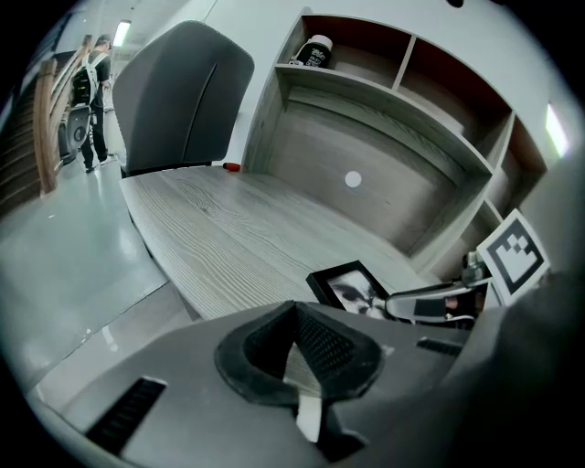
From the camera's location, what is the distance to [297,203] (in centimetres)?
35.3

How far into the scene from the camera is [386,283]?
0.710 feet

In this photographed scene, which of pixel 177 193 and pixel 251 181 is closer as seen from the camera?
pixel 177 193

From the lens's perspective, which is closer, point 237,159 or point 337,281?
point 337,281

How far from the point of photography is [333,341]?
0.202 ft

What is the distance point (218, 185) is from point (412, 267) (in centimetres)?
56.2

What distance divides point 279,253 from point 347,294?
0.10 metres

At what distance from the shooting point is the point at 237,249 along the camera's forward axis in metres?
0.16

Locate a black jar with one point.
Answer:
(314,51)

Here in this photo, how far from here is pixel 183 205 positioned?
182mm

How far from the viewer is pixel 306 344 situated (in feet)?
0.28

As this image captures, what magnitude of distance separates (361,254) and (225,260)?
0.25 m

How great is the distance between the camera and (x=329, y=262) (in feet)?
0.68

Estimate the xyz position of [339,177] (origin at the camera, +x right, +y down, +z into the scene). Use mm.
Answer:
(153, -183, 409)

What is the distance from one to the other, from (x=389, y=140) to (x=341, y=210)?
26.6 centimetres

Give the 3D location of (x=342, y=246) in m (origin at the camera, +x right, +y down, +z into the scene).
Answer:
(0.100, 0.023, 0.262)

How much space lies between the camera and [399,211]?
365 mm

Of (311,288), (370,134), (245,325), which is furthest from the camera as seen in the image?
(370,134)
